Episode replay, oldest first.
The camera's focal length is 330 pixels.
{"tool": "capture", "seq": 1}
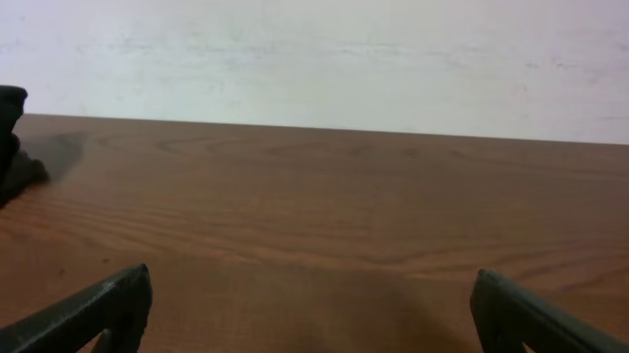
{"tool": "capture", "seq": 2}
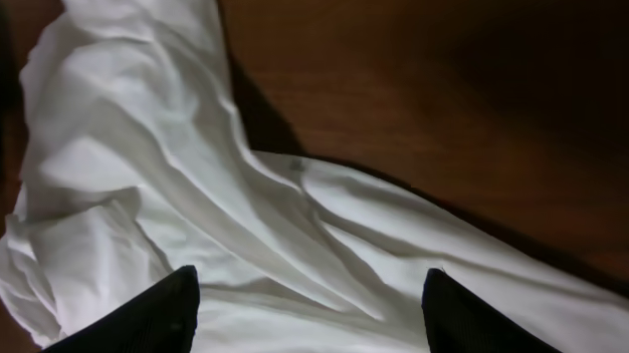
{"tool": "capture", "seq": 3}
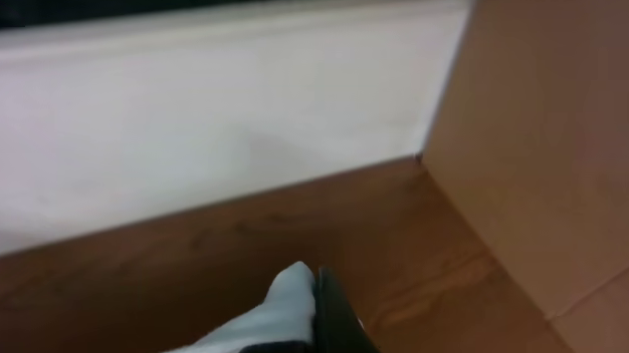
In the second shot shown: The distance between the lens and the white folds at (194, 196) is 25.6 cm.
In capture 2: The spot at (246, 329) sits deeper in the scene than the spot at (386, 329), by 3.4 cm.
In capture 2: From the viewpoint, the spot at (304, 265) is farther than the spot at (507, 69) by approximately 4.4 cm.
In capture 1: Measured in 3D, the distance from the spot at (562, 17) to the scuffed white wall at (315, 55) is 37.8 cm.
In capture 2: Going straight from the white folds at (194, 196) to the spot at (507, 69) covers 22.9 cm.
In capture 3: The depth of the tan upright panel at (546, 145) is 49.4 cm.
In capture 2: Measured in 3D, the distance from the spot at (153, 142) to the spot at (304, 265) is 16.0 cm.
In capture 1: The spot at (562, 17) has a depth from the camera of 48.2 cm.
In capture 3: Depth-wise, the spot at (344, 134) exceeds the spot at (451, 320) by 13.4 cm.
